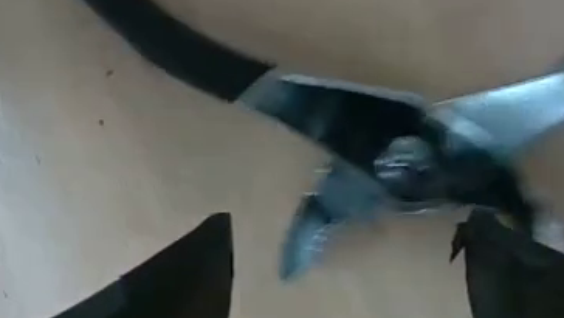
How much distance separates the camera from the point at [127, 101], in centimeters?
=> ~13.2 cm
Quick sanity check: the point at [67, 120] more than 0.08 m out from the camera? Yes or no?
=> yes
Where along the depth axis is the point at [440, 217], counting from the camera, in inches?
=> ~4.9 in
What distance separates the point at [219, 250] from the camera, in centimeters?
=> ~8.8 cm
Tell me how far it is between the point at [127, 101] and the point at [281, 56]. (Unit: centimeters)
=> ~4.2 cm
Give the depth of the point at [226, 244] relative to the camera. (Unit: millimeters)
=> ~93 mm
